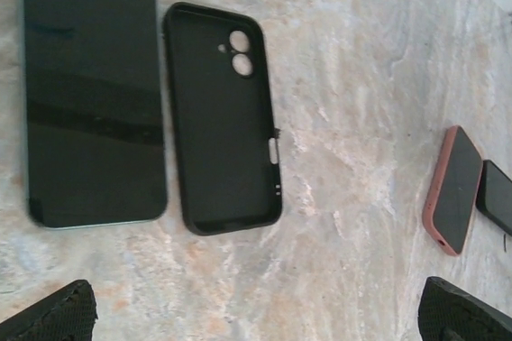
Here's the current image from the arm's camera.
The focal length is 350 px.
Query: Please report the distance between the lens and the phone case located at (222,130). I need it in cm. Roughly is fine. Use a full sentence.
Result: Measured from the camera, the phone case located at (222,130) is 24 cm away.
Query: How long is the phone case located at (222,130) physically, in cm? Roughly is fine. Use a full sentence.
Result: Taking its longest dimension, the phone case located at (222,130) measures about 15 cm.
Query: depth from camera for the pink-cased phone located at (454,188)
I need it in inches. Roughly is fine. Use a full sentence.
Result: The z-distance from the camera to the pink-cased phone located at (454,188) is 16 in.
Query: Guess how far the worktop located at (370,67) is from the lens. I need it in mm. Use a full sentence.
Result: The depth of the worktop located at (370,67) is 354 mm.
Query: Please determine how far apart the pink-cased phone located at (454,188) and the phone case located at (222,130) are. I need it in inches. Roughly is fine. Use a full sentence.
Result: The 3D distance between the pink-cased phone located at (454,188) and the phone case located at (222,130) comes to 12 in.
